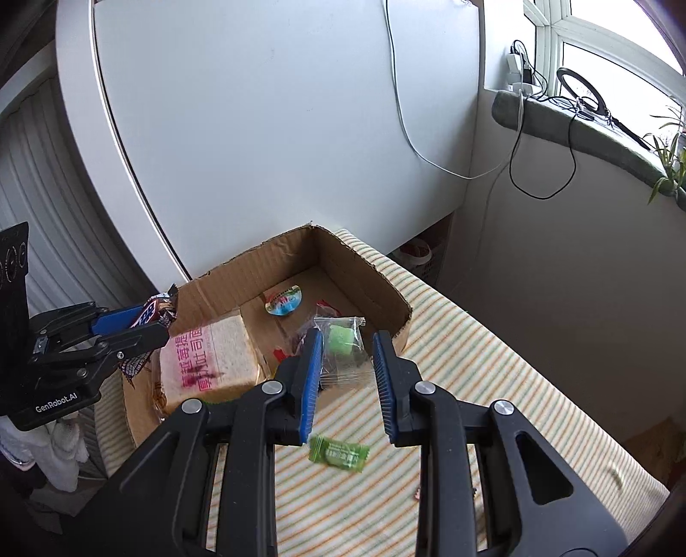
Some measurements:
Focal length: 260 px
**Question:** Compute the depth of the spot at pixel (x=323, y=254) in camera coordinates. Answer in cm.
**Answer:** 31cm.

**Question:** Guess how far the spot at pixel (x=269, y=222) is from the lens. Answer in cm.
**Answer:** 32cm.

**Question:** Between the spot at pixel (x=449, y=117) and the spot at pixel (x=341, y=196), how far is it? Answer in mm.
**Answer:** 280mm.

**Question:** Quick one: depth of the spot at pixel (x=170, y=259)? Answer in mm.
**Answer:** 248mm.

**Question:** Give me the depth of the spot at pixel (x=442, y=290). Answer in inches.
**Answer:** 34in.

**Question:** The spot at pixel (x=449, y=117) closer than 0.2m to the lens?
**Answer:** No.

